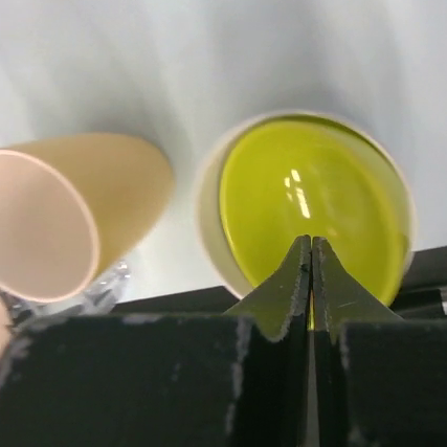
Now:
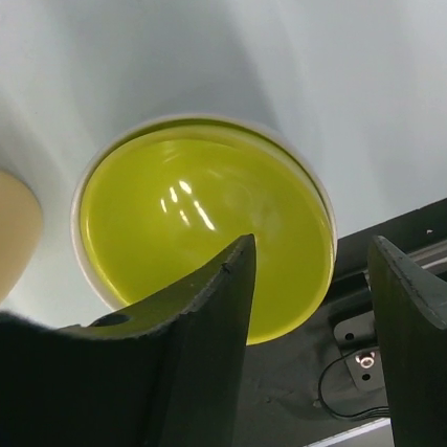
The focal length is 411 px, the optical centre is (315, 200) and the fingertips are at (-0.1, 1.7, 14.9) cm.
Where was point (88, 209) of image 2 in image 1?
[225, 184]
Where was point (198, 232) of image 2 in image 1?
[296, 214]
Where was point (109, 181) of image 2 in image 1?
[240, 162]
